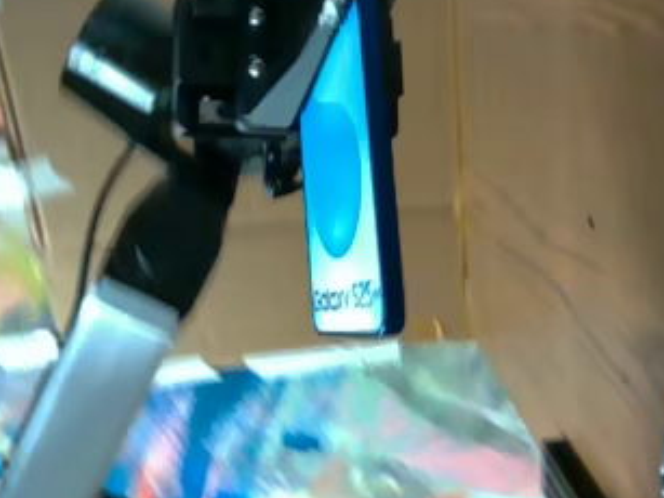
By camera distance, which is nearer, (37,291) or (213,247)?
(213,247)

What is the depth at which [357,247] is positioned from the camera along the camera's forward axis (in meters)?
0.225

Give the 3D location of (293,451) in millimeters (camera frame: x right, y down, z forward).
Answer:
(-64, 323, 1138)

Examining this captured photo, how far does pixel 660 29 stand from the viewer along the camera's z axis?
42.0cm

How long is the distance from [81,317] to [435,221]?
0.688 m

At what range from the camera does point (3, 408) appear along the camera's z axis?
1.083 meters

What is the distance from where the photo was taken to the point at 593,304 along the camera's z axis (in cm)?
57.7

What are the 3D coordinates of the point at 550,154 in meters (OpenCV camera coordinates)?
(0.191, -0.083, 0.626)

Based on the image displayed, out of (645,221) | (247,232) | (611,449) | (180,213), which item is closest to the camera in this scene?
(180,213)

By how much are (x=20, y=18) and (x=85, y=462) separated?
685 millimetres

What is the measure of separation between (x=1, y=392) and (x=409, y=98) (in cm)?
76.2

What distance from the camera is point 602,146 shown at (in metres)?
0.519

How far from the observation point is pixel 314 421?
3.678ft

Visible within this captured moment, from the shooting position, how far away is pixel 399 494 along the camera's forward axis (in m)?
1.177

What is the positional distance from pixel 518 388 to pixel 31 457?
0.578m

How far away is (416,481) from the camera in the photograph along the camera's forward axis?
117.0 cm

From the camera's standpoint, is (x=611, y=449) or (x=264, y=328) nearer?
(x=611, y=449)

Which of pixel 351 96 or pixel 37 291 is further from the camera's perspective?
pixel 37 291

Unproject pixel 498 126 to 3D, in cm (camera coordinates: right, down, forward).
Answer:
(18.1, -13.4, 77.2)

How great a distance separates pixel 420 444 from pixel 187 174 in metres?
0.875

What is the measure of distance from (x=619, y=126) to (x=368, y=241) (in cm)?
33.7

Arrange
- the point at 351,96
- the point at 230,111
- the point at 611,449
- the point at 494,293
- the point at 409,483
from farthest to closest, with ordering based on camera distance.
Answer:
the point at 409,483, the point at 494,293, the point at 611,449, the point at 230,111, the point at 351,96

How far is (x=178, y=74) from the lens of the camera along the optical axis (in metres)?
0.297
